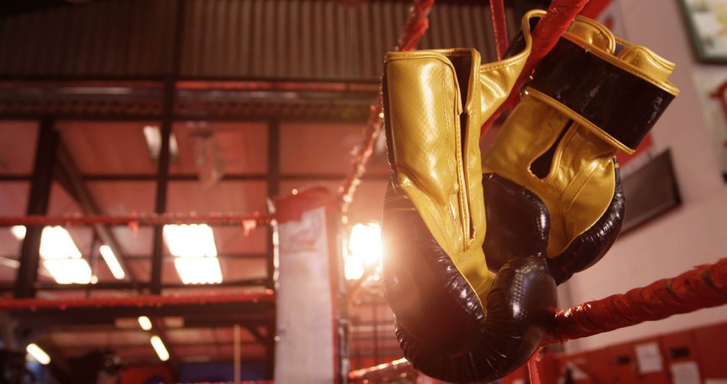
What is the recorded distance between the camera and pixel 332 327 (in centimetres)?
183

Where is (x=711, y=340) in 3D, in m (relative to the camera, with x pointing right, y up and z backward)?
(2.30, -0.98, -3.55)

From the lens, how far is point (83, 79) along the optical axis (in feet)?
15.7

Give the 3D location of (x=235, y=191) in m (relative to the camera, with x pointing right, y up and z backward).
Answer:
(-1.25, 0.00, -5.30)

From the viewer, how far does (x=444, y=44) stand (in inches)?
210

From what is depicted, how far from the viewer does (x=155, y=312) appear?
3.94 m

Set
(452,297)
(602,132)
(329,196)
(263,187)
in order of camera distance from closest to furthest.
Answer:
(452,297), (602,132), (329,196), (263,187)

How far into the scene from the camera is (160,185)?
4.51 meters

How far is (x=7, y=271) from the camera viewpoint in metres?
6.44

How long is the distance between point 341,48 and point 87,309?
3.10 m

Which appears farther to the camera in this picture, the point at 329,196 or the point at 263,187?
the point at 263,187

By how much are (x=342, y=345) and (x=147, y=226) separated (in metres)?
4.24

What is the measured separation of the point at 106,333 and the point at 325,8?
16.7 ft

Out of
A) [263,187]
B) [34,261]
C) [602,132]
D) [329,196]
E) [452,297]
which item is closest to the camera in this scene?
[452,297]

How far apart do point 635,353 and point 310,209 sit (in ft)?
11.5

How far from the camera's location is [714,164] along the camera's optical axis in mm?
3586

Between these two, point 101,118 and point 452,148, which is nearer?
point 452,148

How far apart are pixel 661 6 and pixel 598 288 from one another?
2.48 meters

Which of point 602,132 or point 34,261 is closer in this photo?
point 602,132

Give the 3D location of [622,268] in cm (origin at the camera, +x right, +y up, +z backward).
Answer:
(223, -66, -463)

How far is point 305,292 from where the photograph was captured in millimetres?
1865

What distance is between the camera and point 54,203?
5352 millimetres

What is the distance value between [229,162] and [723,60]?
4078mm
